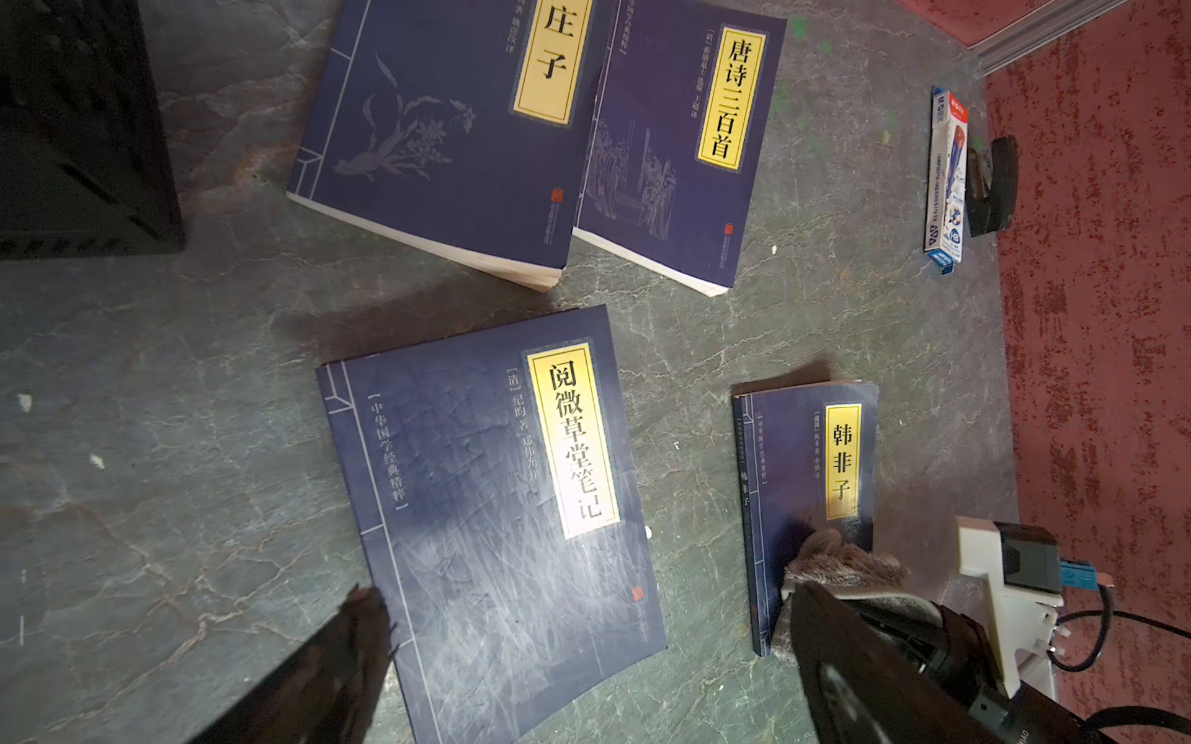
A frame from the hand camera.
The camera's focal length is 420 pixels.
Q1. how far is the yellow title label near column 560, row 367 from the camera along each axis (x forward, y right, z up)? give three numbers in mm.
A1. (201, -15, 0)

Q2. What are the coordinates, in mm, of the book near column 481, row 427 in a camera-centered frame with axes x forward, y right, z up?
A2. (193, -50, -25)

